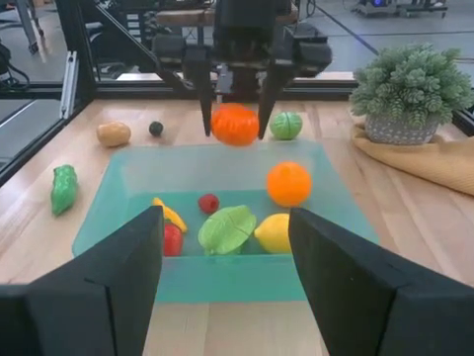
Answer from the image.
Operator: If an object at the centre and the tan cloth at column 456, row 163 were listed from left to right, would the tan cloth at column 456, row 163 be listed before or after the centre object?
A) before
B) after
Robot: B)
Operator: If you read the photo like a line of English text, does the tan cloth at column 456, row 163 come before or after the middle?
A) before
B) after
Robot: B)
